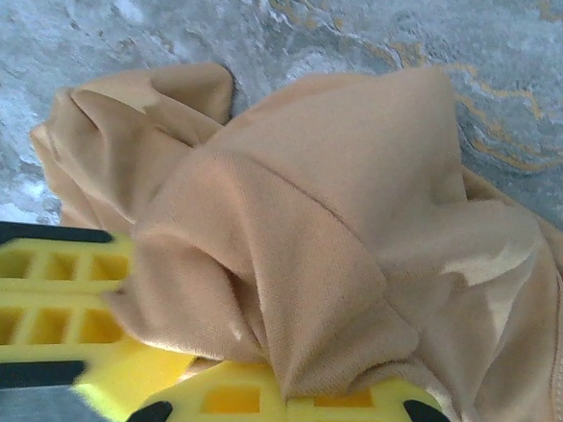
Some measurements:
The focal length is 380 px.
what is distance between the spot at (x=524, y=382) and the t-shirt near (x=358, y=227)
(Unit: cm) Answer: 11.0 cm.
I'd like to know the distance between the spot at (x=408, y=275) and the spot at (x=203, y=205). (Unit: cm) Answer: 4.4 cm.
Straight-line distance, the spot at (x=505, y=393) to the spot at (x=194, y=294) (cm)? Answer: 12.1 cm.
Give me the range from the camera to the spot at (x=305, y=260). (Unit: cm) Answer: 6.7 cm.
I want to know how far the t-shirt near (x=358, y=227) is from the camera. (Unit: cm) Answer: 6.9 cm.
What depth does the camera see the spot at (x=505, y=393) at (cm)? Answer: 13.1 cm.
